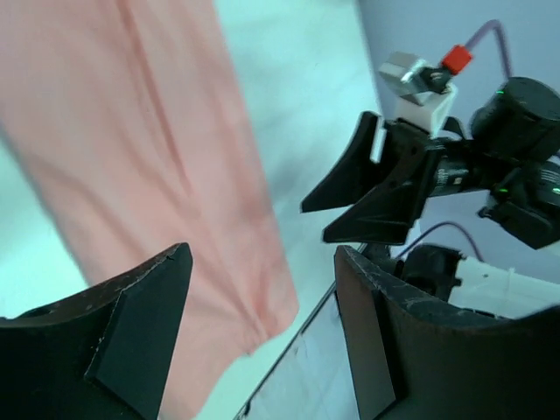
Q: Roughly how far is point x=164, y=179 from point x=225, y=93 in the actual scene? Tell me briefly.
A: Going straight from point x=164, y=179 to point x=225, y=93 covers 12.2 cm.
Q: What's the z-distance of point x=225, y=93 from the camera? Tell me briefly.
A: The camera's distance to point x=225, y=93 comes out to 36.5 cm.
Q: Estimate the camera's range to point x=526, y=311. Tell me briefly.
A: The distance from the camera to point x=526, y=311 is 44.5 cm.
